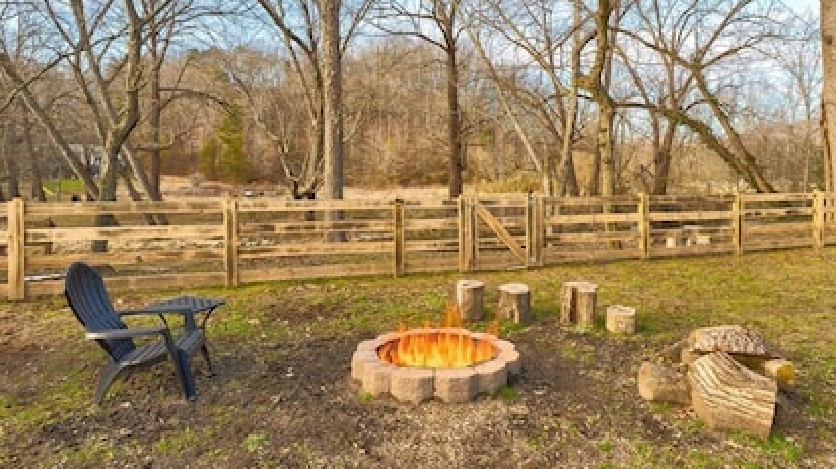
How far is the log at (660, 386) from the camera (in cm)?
349.7
